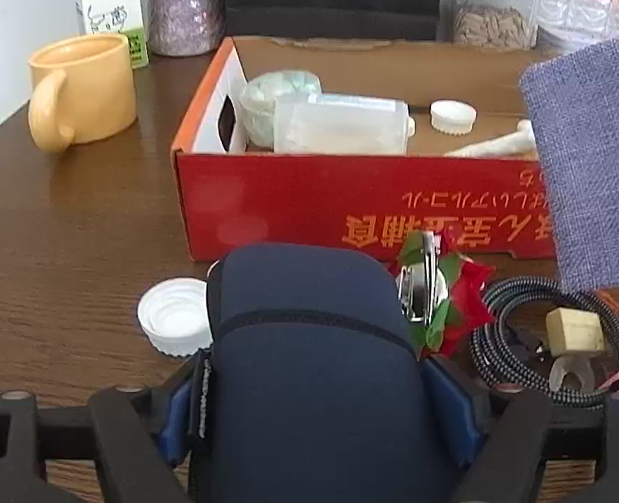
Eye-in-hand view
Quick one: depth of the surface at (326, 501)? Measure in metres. That's 0.095 m.
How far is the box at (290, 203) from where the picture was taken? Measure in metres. The box at (290, 203) sits about 0.275 m away.
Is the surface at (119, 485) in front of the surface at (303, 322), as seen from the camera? Yes
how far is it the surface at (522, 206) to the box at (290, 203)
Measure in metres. Around 0.129 m, point to point.
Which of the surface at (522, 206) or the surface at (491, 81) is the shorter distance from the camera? The surface at (522, 206) is nearer the lens.
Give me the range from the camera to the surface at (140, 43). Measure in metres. The surface at (140, 43) sits about 0.590 m away.
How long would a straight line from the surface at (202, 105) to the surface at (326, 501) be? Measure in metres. It comes to 0.271 m.
